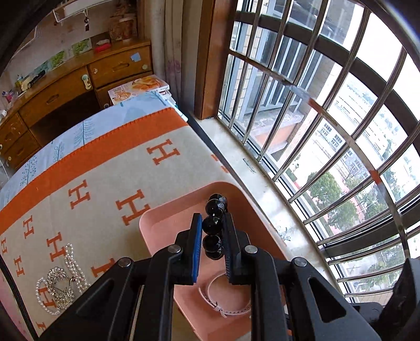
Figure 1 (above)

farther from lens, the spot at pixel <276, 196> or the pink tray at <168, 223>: The spot at pixel <276, 196>
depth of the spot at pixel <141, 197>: 225 mm
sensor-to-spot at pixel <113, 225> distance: 198 mm
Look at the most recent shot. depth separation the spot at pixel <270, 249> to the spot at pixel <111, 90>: 377 mm
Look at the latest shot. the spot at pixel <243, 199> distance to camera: 197 mm
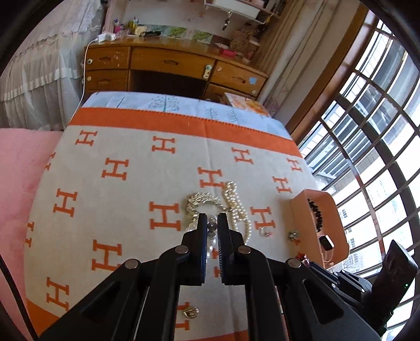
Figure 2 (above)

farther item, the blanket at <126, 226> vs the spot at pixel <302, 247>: The spot at pixel <302, 247>
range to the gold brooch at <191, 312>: 159 mm
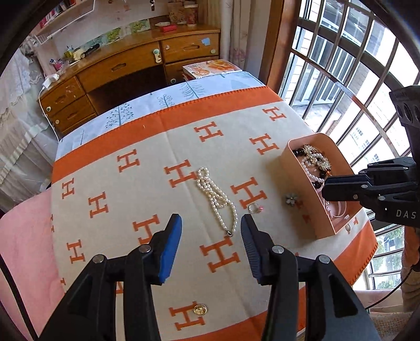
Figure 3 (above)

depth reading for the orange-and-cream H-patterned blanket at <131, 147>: 308 mm
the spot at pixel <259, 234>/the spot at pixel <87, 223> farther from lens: The spot at pixel <87, 223>
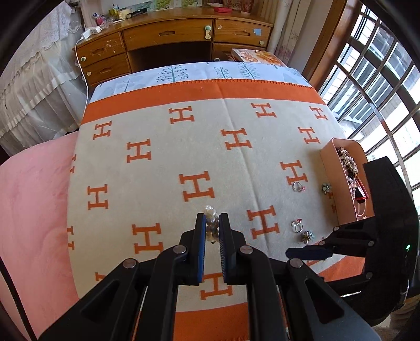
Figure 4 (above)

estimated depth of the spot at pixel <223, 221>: 105 mm
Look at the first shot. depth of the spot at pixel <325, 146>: 390 mm
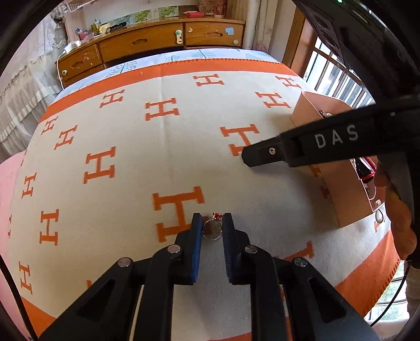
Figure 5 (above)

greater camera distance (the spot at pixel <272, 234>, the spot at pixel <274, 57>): The spot at pixel <274, 57>
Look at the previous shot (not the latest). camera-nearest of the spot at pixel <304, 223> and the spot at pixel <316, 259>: The spot at pixel <316, 259>
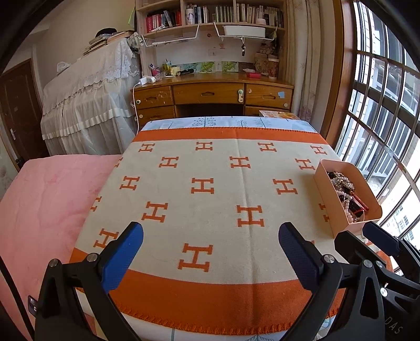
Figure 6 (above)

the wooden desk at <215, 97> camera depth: 1005 mm
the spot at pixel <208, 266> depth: 212 mm
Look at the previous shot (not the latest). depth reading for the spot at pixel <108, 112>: 203 mm
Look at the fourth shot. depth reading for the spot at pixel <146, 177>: 245 mm
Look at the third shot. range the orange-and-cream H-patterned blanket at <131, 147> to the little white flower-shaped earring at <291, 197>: 321 mm
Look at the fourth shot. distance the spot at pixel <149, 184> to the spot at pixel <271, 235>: 205 mm
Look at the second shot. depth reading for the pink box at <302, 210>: 286 mm
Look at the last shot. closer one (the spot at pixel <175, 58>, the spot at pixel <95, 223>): The spot at pixel <95, 223>
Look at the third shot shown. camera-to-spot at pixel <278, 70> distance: 680 mm
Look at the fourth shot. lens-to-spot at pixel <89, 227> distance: 207 mm
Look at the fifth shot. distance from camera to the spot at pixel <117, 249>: 116 mm
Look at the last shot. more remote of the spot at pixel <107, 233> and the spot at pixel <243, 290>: The spot at pixel <107, 233>
